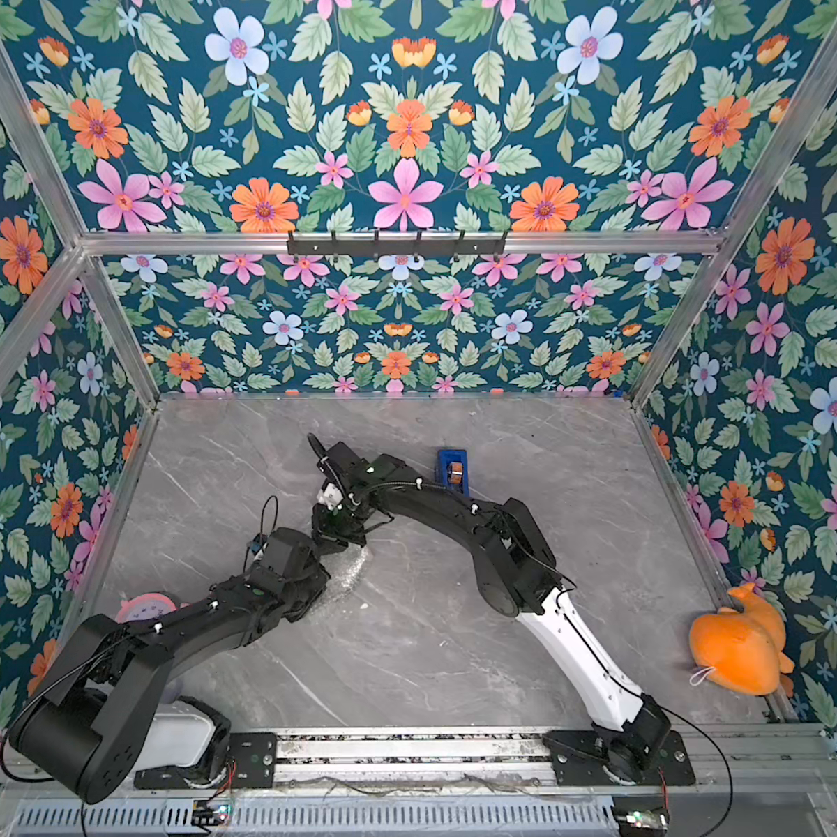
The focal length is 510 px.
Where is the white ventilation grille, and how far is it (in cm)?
(35, 815), 71.3 cm
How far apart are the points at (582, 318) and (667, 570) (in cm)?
53.8
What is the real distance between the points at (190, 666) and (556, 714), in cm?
57.8
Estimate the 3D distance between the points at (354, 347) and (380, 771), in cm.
81.0
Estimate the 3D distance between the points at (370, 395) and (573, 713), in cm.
77.3
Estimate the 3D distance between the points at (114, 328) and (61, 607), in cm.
56.2
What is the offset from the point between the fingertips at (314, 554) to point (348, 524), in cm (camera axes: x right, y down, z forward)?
6.8, -7.1, -9.1
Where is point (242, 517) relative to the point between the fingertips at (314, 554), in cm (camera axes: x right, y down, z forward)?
-15.1, -5.9, 6.4
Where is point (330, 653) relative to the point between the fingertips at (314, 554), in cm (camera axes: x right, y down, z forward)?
3.9, 14.5, -10.1
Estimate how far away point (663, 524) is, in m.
1.010
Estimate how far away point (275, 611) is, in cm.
68.1
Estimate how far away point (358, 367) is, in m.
1.207
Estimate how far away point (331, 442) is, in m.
1.143
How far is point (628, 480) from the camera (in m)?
1.085
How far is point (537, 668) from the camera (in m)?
0.839
